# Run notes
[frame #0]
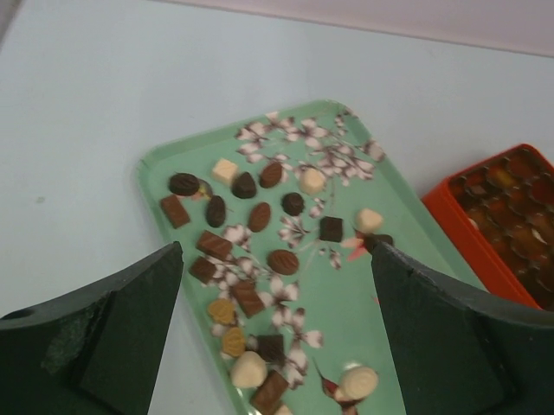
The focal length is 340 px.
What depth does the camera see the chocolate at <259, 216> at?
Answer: 38.0cm
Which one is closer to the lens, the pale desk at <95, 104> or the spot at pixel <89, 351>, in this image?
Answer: the spot at pixel <89, 351>
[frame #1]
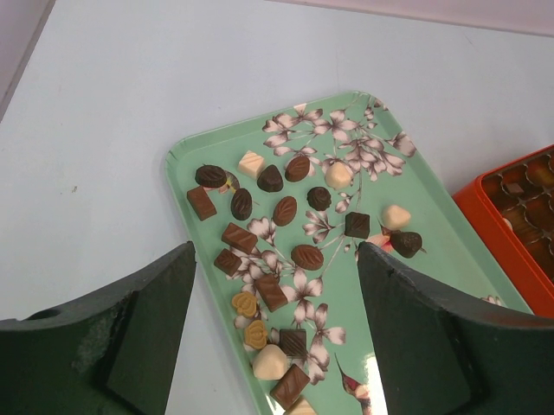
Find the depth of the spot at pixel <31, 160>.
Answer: 38.1cm
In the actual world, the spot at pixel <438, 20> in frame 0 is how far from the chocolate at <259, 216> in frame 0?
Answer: 54.2cm
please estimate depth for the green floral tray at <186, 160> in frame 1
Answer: 40.3cm
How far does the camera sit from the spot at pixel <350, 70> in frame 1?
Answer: 51.4cm
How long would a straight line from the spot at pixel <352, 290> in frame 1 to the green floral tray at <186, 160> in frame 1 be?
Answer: 24.3cm
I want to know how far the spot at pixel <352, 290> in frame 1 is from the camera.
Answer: 36.1cm
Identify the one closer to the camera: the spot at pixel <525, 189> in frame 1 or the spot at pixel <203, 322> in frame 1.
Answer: the spot at pixel <203, 322> in frame 1
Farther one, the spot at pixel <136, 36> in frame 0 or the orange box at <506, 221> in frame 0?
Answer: the spot at pixel <136, 36> in frame 0
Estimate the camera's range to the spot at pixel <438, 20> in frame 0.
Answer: 62.5cm
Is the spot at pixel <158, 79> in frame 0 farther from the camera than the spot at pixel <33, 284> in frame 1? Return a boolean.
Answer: true
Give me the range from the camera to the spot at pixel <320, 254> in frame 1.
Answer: 36.6cm
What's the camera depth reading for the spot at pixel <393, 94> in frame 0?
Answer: 54.6cm
